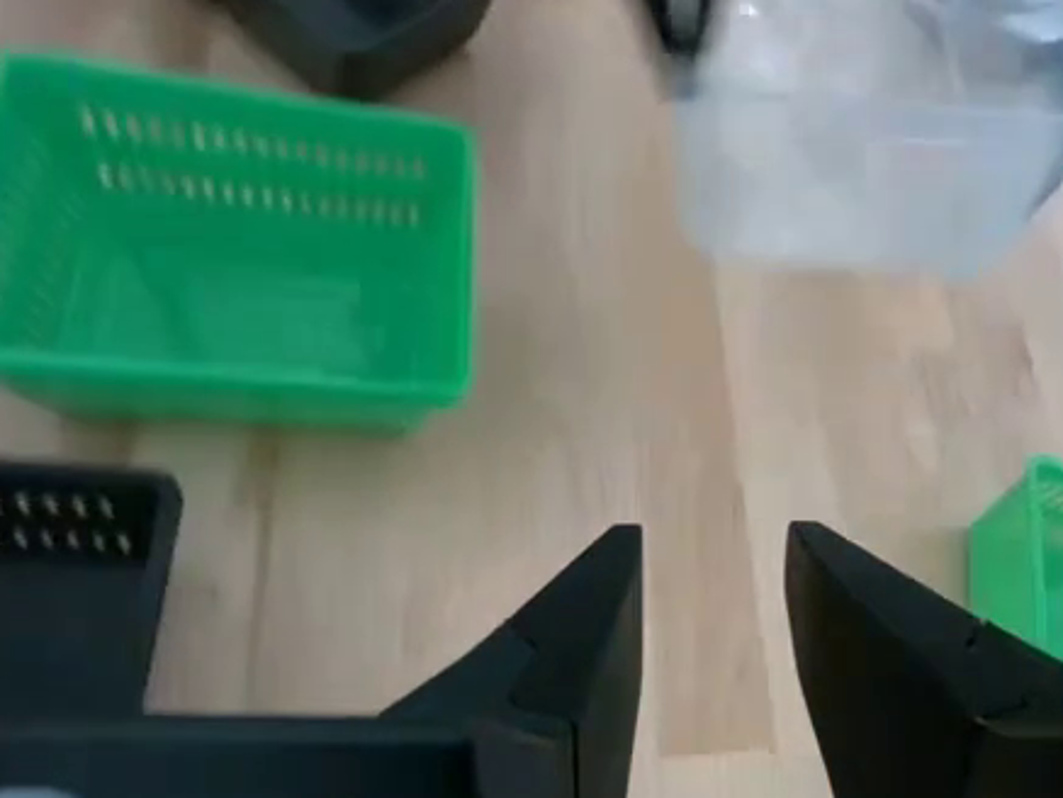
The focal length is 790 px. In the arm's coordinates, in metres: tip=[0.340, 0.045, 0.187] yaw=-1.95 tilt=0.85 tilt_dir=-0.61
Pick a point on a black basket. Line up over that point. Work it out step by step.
Black basket: pixel (13, 555)
Spot straight below the gripper: (529, 704)
Error right in the image ≈ -0.162 m
Error up in the image ≈ 0.034 m
Image right, in the arm's axes = (cos(yaw), sin(yaw)) = (cos(-1.95), sin(-1.95)) = (-0.370, -0.929)
Image up, in the arm's axes = (-sin(yaw), cos(yaw)) = (0.929, -0.370)
Move = error right × image right + error up × image up = -0.162 × (-0.370, -0.929) + 0.034 × (0.929, -0.370) = (0.092, 0.138) m
New position = tip + move = (0.340, 0.045) + (0.092, 0.138) = (0.432, 0.183) m
Length of the move = √(0.092² + 0.138²) = 0.166 m
Lined up already (within 0.02 m)? 0.166 ≥ 0.02, so no
